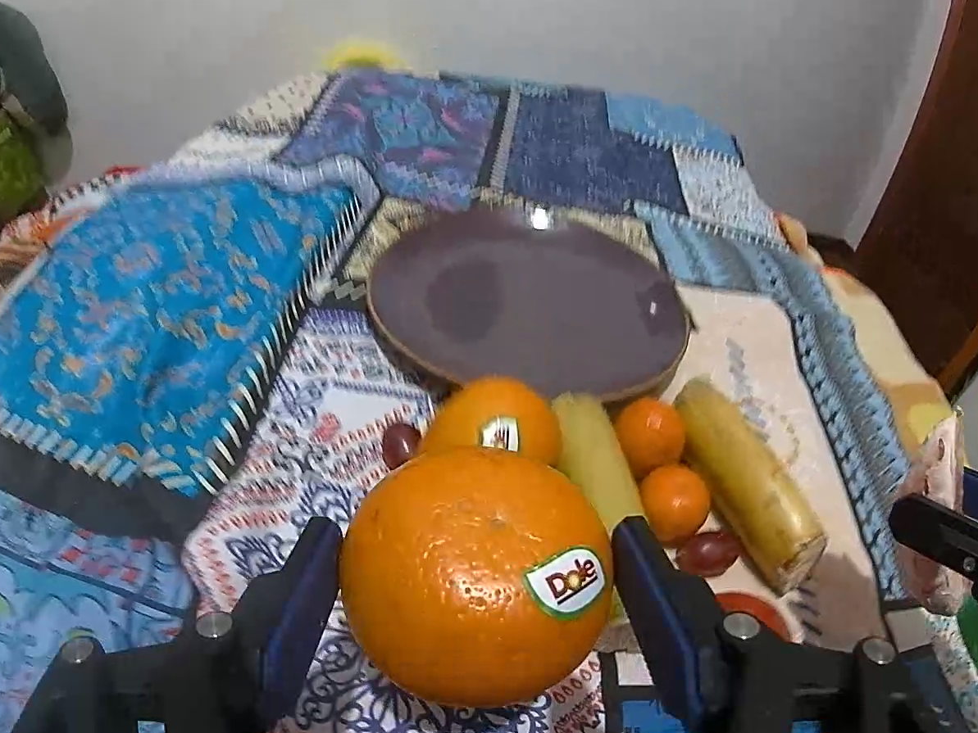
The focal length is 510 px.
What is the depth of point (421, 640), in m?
0.09
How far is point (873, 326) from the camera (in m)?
0.37
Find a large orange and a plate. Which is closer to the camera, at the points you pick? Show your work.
Large orange: at (476, 560), depth: about 9.5 cm
Plate: at (535, 297), depth: about 31.7 cm
Compare the depths: 9.5 < 31.7
Closer to the camera: large orange
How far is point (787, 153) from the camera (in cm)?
147.1
